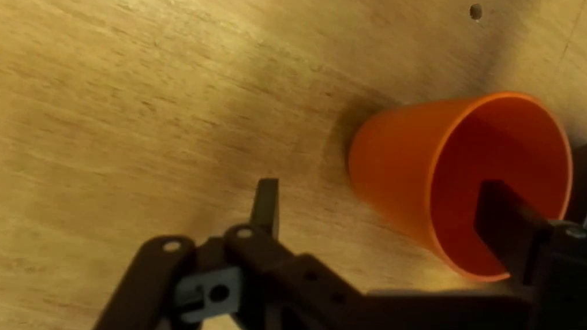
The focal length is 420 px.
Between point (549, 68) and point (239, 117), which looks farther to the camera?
point (549, 68)

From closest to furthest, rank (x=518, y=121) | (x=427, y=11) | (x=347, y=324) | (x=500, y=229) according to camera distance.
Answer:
(x=347, y=324), (x=500, y=229), (x=518, y=121), (x=427, y=11)

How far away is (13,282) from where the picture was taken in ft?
0.622

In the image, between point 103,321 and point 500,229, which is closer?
point 103,321

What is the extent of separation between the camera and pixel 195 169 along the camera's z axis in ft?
0.683

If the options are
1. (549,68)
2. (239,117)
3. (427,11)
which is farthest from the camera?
(549,68)

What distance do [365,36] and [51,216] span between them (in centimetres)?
17.7

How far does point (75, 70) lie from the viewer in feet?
0.604

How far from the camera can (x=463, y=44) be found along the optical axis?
0.250 m

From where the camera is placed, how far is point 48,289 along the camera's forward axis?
0.639 ft

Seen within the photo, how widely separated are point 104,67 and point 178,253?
0.117 m

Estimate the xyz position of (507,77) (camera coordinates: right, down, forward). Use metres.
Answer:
(0.136, -0.056, 0.265)

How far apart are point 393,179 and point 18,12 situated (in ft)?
0.554

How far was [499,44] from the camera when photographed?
0.259 metres

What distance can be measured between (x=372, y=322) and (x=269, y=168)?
14.9 cm

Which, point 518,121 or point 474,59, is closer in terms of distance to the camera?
point 518,121

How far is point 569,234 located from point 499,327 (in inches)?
1.88

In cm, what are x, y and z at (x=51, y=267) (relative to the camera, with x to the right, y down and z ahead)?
(-10.8, 4.6, 19.4)

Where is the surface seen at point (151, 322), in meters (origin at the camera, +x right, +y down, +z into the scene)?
(-0.028, 0.031, 0.086)

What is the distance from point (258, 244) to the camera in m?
0.114

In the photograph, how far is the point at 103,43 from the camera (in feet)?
0.611

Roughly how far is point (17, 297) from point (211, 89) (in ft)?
0.413

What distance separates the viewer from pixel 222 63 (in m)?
0.205
